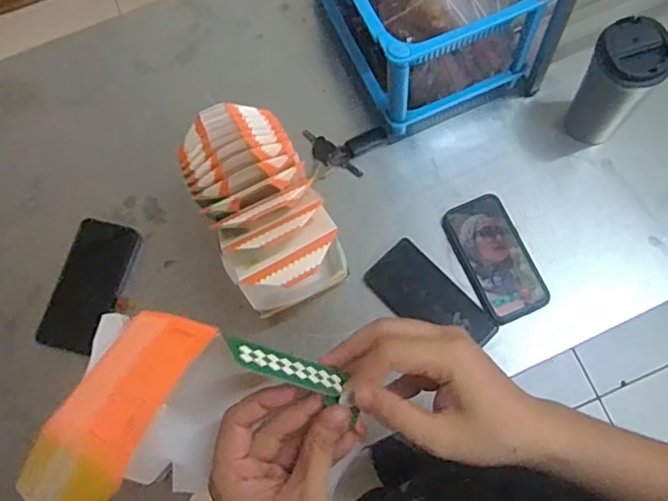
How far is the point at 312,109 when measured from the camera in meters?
0.816

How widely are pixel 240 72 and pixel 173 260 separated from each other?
0.912 ft

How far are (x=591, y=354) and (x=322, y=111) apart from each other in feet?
3.179

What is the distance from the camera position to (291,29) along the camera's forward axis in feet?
2.747

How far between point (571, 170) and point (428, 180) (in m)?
0.191

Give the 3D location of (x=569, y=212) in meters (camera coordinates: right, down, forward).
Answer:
(0.308, -0.049, 0.724)

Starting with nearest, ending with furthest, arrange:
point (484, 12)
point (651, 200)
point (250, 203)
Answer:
point (250, 203) < point (484, 12) < point (651, 200)

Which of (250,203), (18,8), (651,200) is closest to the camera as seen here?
(250,203)

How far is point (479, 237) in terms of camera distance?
0.713 metres

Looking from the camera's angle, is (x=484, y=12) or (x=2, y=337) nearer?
(x=484, y=12)

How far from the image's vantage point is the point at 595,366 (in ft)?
4.457

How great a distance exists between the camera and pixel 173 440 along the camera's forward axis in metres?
0.445

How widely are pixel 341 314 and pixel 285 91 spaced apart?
1.074 ft

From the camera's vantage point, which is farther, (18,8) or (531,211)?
(18,8)

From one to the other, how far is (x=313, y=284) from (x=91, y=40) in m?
0.495

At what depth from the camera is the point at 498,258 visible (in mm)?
699

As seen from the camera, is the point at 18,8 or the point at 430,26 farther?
the point at 18,8

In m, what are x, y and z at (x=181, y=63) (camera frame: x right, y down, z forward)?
(-0.209, -0.261, 0.835)

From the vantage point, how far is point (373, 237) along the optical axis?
748 millimetres

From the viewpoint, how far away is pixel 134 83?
2.779 feet

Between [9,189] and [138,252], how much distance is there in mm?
208

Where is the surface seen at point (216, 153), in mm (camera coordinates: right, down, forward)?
(-106, -90, 553)

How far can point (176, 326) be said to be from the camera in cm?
35.6
